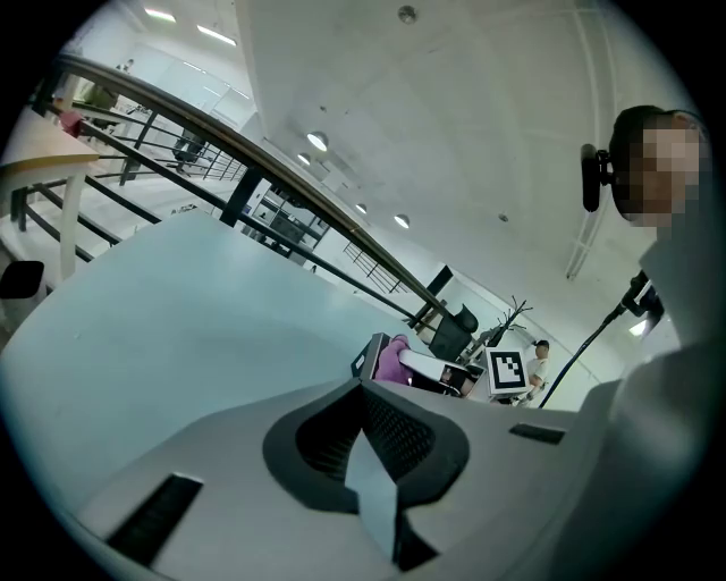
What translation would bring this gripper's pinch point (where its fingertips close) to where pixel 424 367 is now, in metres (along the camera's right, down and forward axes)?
(0.086, 0.065, 0.129)

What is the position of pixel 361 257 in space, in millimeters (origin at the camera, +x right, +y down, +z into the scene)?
(-77, -1284, 6749)

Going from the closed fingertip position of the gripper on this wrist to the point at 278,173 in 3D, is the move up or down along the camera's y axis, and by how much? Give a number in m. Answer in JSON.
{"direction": "up", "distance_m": 0.457}

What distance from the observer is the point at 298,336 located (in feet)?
1.006

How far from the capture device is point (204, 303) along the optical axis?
0.659 feet

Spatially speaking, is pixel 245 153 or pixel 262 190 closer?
pixel 245 153

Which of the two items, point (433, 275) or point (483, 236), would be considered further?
point (433, 275)

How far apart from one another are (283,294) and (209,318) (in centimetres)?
19.9

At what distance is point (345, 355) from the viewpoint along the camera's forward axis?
357mm

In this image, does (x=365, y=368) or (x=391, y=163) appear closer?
(x=365, y=368)

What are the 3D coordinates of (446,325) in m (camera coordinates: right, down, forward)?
(0.745, 0.324, 1.428)

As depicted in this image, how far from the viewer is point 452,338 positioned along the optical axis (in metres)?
1.431

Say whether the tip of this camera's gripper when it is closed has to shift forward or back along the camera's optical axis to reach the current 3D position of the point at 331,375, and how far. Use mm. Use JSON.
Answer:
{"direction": "forward", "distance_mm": 169}

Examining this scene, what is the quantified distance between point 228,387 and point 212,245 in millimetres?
336

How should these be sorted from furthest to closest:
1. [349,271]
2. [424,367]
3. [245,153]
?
[349,271] > [245,153] > [424,367]

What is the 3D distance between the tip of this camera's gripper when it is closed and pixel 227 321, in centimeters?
23.2

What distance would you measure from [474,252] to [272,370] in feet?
16.186

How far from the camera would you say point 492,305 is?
4.058m

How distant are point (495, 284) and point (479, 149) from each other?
11.153 feet

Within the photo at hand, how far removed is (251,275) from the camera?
350 millimetres

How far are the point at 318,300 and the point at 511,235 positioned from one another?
13.381 ft

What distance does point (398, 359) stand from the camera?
0.883 ft

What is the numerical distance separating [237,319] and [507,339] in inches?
203.13

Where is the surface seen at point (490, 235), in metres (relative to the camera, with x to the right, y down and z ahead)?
(2.846, -1.201, 3.216)

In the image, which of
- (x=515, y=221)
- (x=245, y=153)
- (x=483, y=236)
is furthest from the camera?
(x=483, y=236)

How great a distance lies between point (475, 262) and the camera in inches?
163.69

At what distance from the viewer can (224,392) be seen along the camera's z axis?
13.6 centimetres
